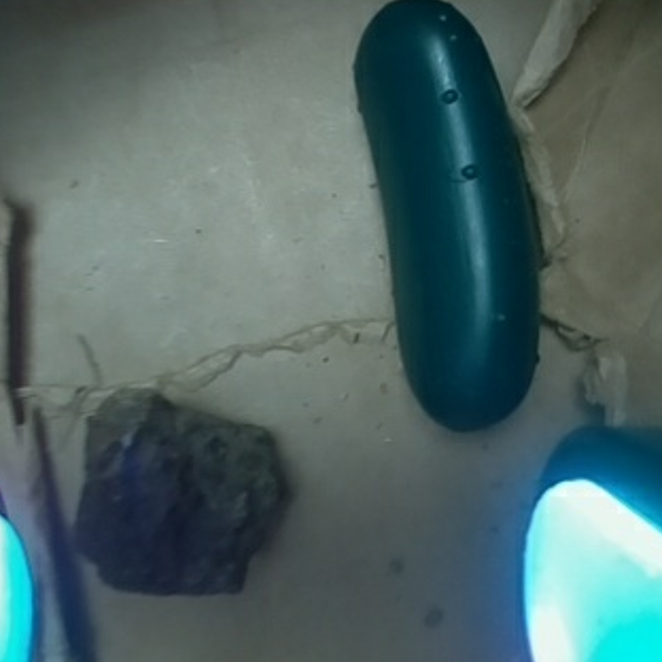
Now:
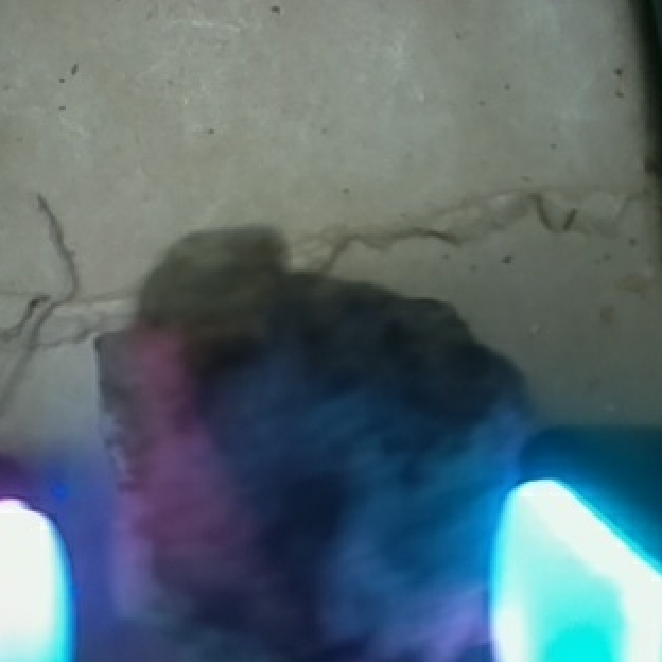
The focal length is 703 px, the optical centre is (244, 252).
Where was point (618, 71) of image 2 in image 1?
[380, 256]
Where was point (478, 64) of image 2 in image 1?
[305, 256]
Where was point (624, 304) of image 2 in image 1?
[392, 382]
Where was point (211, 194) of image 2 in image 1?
[168, 330]
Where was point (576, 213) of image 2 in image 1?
[359, 334]
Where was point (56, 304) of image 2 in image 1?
[89, 391]
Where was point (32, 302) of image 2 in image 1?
[77, 390]
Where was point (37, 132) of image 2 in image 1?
[78, 301]
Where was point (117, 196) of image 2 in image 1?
[120, 333]
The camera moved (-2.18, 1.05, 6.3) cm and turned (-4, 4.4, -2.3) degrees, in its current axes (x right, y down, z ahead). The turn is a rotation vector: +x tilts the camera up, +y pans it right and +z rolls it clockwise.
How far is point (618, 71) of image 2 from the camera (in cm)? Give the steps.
Match in image 1: (380, 256)
Lens distortion: too large to triangulate
Depth by eye: about 6.9 cm
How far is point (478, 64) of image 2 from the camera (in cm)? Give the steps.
Match in image 1: (305, 256)
Lens distortion: small
With the camera's turn undone = (305, 256) rotated by (4, -4.4, 2.3) degrees = (252, 208)
Parallax in x = 252 - 478 = -226 px
Pixels from centre = 252 - 244 = 8 px
Depth = (focal length * move right - pixels from centre * move ahead) / parallax = (703 * (-2.18) - 8 * 6.3) / (-226) = (-1532.54 - 50.4) / (-226) = -1582.94 / (-226) = 7.0 cm
